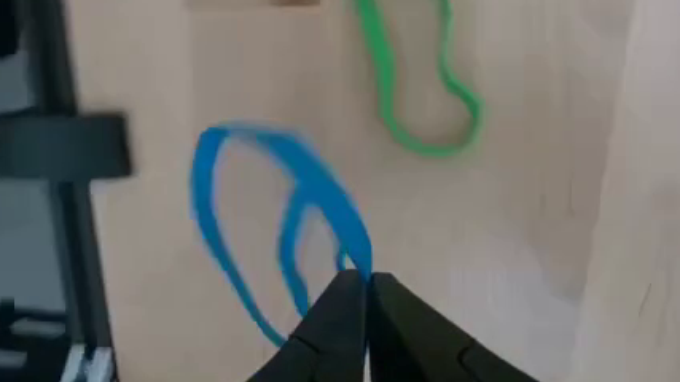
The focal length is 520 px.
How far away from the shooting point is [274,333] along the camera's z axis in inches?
8.05

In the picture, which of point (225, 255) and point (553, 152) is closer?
point (553, 152)

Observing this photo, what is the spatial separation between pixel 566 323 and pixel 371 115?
0.103 meters

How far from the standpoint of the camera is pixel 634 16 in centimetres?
15.7

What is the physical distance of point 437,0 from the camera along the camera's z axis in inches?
6.40

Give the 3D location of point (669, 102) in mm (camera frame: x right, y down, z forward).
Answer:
(101, -27, 162)

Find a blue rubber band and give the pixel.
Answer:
(249, 225)

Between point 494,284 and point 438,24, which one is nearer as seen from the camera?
point 438,24

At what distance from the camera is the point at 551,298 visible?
0.185 meters

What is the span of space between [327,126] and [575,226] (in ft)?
0.298

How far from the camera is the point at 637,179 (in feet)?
0.557

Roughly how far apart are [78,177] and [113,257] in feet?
0.120

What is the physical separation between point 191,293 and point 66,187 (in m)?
0.064

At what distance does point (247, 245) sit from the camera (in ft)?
0.640

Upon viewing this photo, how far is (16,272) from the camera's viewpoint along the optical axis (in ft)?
3.516

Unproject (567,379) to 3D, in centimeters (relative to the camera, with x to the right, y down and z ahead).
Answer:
(8.5, 7.0, 19.3)

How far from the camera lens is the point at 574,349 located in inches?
7.45
